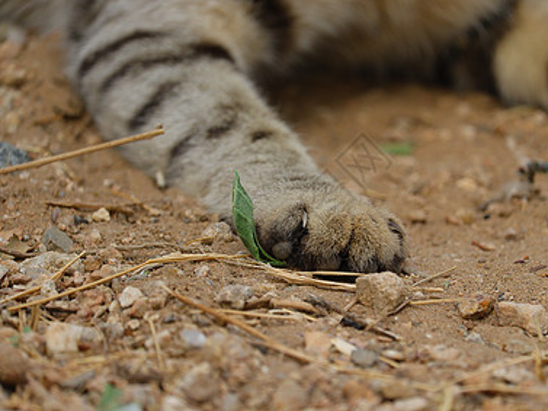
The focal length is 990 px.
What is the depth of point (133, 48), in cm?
36.9
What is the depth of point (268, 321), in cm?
25.4
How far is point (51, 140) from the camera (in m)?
0.37
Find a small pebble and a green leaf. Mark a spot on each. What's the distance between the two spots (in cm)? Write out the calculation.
Small pebble: pixel (70, 337), depth ≈ 23.9 cm
Green leaf: pixel (247, 224), depth ≈ 28.6 cm
Difference across the image ≈ 4.8 cm
Depth difference = 28.6 - 23.9 = 4.7 cm
Straight-line distance = sqrt(difference across the image^2 + depth difference^2) = sqrt(4.8^2 + 4.7^2) = 6.7 cm
